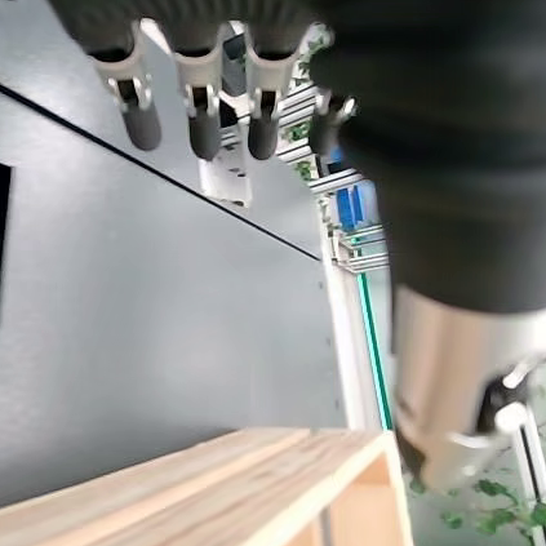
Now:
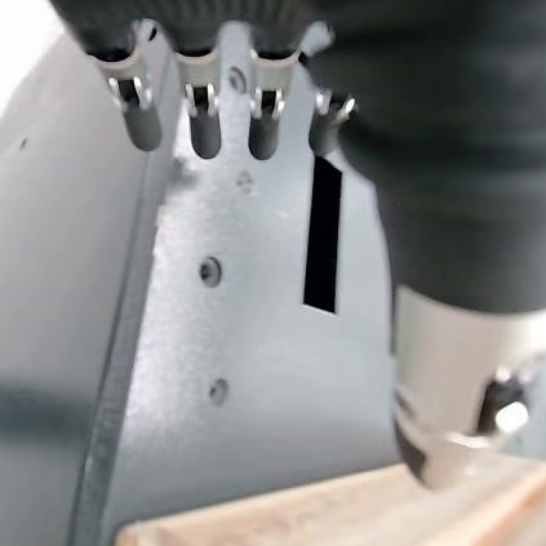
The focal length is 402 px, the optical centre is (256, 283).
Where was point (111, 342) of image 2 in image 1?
out of view
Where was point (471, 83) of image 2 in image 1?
on the gripper
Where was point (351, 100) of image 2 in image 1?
on the gripper
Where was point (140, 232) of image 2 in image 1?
out of view
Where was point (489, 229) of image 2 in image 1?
on the gripper
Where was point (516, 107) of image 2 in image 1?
on the gripper
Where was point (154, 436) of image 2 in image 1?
out of view
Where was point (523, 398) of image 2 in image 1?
on the gripper
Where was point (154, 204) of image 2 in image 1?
out of view
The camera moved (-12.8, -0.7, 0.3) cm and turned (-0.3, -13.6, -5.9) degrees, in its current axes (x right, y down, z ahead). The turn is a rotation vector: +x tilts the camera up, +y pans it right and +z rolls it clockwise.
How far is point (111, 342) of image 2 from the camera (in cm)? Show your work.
In image 1: out of view, so can't triangulate
Depth by eye ~ 15.9 cm
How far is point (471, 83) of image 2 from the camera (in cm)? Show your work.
In image 1: it moves with the camera, so can't triangulate
Depth by eye ~ 4.6 cm
